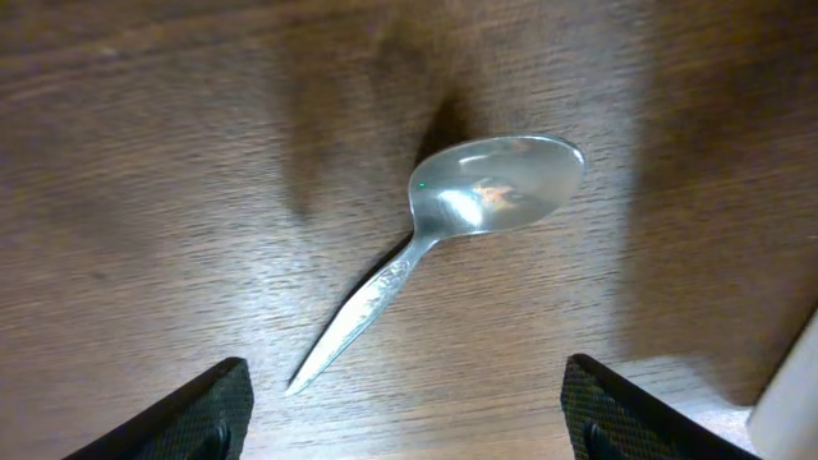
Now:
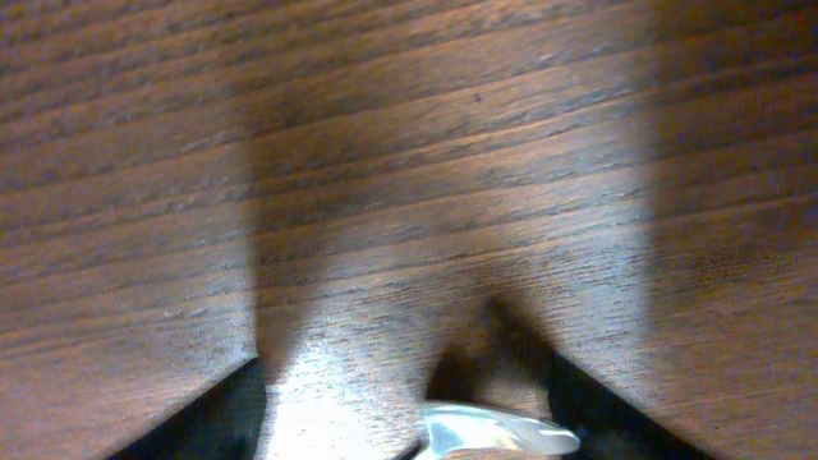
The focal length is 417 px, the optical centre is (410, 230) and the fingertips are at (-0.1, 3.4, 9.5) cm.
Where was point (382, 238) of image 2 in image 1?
out of view
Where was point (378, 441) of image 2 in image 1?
[356, 234]
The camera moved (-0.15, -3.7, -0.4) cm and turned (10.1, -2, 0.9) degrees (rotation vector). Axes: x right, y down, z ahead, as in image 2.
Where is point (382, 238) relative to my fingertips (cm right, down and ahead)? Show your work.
In image 1: out of view, so can't triangulate
Depth ~ 7.9 cm
Right of the camera = (x - centre x) * depth / focal length = (382 - 410) * 7.9 / 417 = -0.5 cm
Down from the camera = (y - centre y) * depth / focal length = (238 - 230) * 7.9 / 417 = 0.2 cm
From the fingertips = (right, down, depth) - fingertips = (-0.5, 0.2, 7.9) - (-0.1, 3.4, 9.5) = (-0.4, -3.2, -1.6) cm
Between the fingers? no
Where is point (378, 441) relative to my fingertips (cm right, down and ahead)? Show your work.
In image 1: (356, 234)
Lens distortion: small
Without the rotation = (356, 234) rotated by (-10.1, 2, -0.9) degrees = (371, 309)
Disparity in y = 309 - 441 = -132 px
Pixels from centre = 309 - 230 = 79 px
Depth = (focal length * move down - pixels from centre * move ahead) / disparity = (417 * (-3.7) - 79 * (-0.4)) / (-132) = (-1542.9 - (-31.6)) / (-132) = -1511.3 / (-132) = 11.4 cm
Right of the camera = (x - centre x) * depth / focal length = (378 - 410) * 11.4 / 417 = -0.9 cm
Down from the camera = (y - centre y) * depth / focal length = (441 - 230) * 11.4 / 417 = 5.8 cm
From the fingertips = (right, down, depth) - fingertips = (-0.9, 5.8, 11.4) - (-0.1, 3.4, 9.5) = (-0.8, 2.4, 1.9) cm
Between the fingers? no
